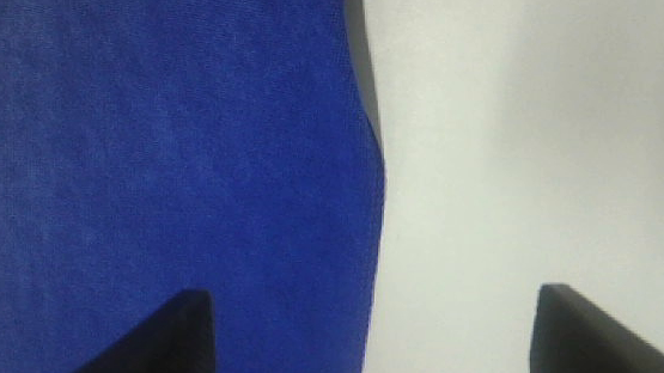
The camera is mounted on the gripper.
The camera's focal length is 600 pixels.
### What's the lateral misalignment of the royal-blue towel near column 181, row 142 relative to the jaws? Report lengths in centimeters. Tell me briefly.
Estimate: 8.7 centimeters left.

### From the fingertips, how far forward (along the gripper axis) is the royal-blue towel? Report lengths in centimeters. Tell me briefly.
Something like 17.7 centimeters.

